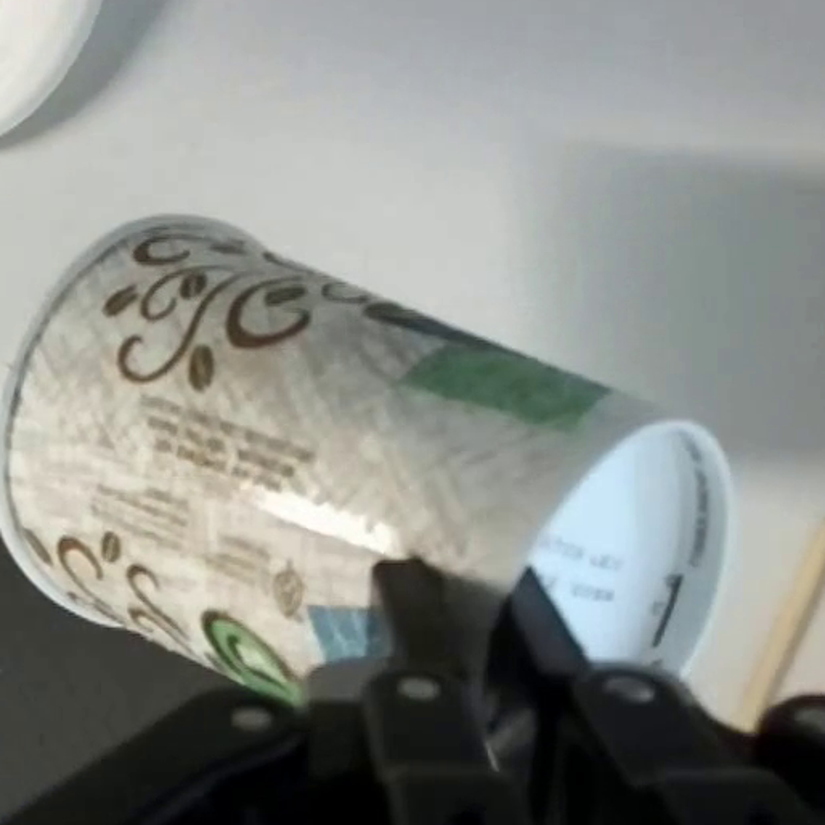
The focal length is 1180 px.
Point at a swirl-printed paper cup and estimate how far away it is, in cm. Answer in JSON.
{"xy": [302, 426], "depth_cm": 17.6}
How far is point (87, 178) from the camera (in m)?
0.32
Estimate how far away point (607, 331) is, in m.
0.31
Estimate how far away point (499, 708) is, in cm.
15.1
